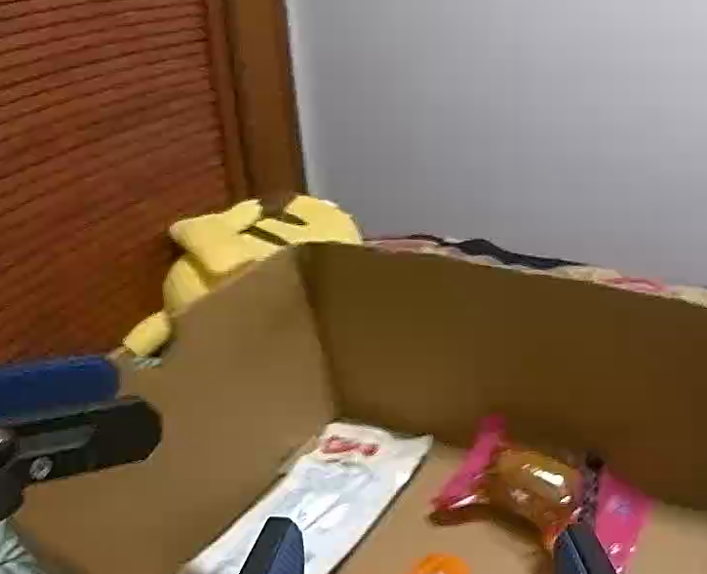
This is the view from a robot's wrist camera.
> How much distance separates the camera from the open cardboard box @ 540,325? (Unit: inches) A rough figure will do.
Somewhere near 12 in.
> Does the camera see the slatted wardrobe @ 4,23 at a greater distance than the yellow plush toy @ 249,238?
no
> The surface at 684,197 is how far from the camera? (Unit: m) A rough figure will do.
Around 1.67 m.
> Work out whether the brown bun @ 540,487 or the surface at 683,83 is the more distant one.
Probably the surface at 683,83.
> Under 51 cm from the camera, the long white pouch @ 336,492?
yes
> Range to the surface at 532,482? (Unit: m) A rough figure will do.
Looks like 0.28 m.
